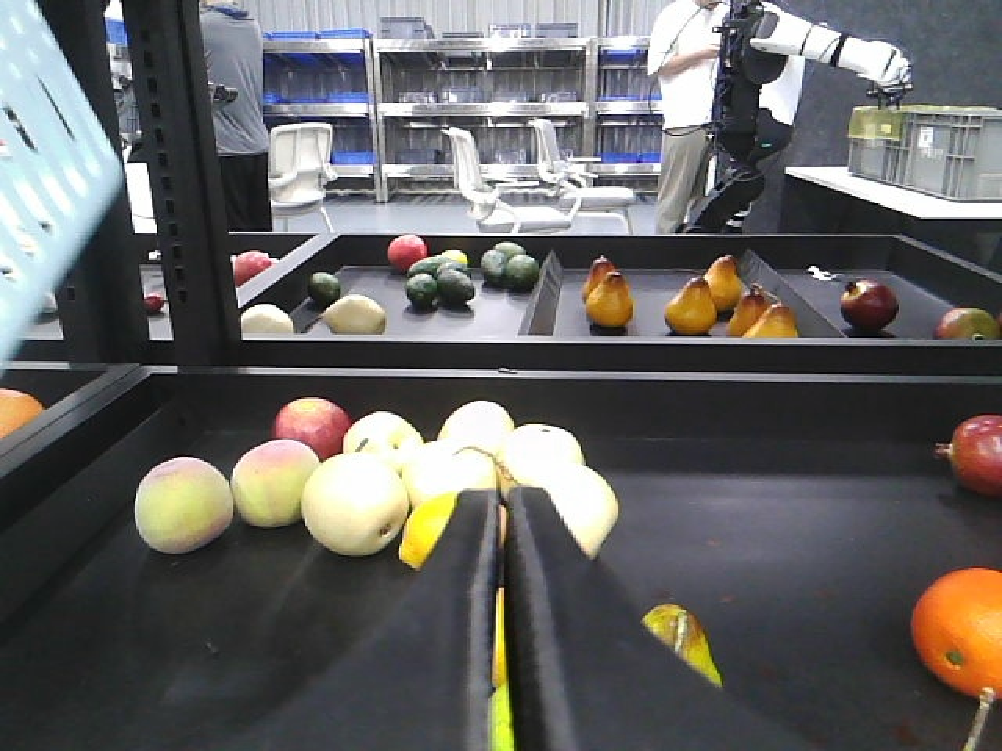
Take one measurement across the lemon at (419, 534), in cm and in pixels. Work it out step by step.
True size ≈ 5.6 cm
Edge pixels: (405, 563), (439, 496)
Apparent size = √((439 - 405)² + (563 - 496)²) = 75 px
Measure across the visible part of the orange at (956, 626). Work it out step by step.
True size ≈ 7.2 cm
Edge pixels: (956, 570), (956, 689)
Apparent size = 689 - 570 = 119 px
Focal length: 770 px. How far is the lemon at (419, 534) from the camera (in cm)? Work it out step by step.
Depth = focal length × true size / apparent size = 770 × 5.6 / 75 = 57.5 cm
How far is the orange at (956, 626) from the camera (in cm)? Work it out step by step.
Depth = focal length × true size / apparent size = 770 × 7.2 / 119 = 46.6 cm
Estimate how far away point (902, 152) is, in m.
2.316
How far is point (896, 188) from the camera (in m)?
2.368
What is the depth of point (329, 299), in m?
1.349
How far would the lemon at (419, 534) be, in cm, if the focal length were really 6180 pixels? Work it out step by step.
Depth = focal length × true size / apparent size = 6180 × 5.6 / 75 = 461.4 cm
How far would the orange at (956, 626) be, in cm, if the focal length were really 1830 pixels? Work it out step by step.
Depth = focal length × true size / apparent size = 1830 × 7.2 / 119 = 110.7 cm
